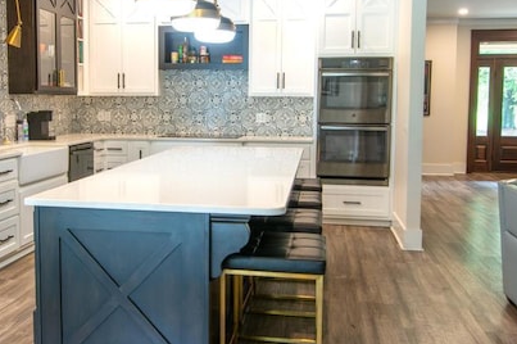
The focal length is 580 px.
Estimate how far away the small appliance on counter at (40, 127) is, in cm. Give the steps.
Opposite edges: (41, 110), (41, 140)
Physical size ≈ 28.4 cm
Size in pixels = 140 − 110 = 30 px
Depth = focal length × physical size / size in pixels = 580 × 28.4 / 30 = 549.1 cm
